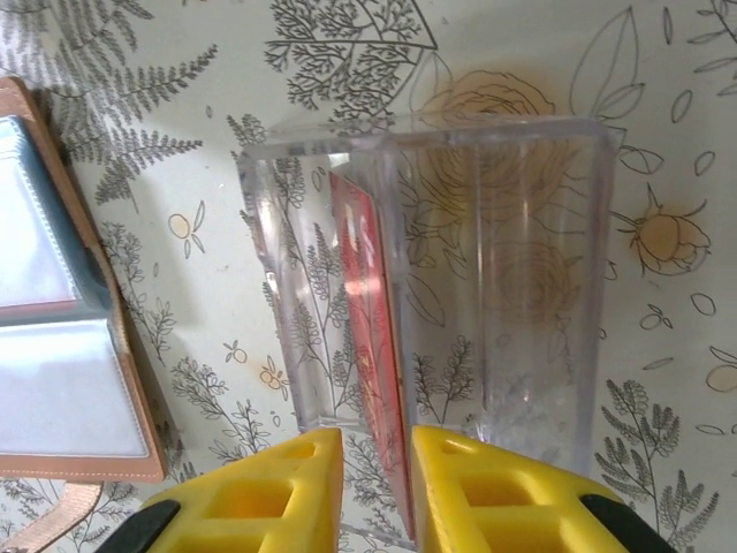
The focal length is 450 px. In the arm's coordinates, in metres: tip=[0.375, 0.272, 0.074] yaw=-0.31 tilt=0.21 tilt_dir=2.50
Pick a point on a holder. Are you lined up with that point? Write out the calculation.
Holder: pixel (58, 345)
Going straight down, the gripper lands at: (409, 322)
Error right in the image ≈ -0.136 m
Error up in the image ≈ -0.017 m
Image right, in the arm's axes = (cos(yaw), sin(yaw)) = (cos(-0.31), sin(-0.31)) = (0.952, -0.305)
Image up, in the arm's axes = (-sin(yaw), cos(yaw)) = (0.305, 0.952)
Move = error right × image right + error up × image up = -0.136 × (0.952, -0.305) + (-0.017) × (0.305, 0.952) = (-0.135, 0.025) m
Target = tip + move = (0.375, 0.272) + (-0.135, 0.025) = (0.240, 0.297) m
Length of the move = √((-0.135)² + 0.025²) = 0.137 m
Lined up (within 0.02 m)? 0.137 ≥ 0.02, so no
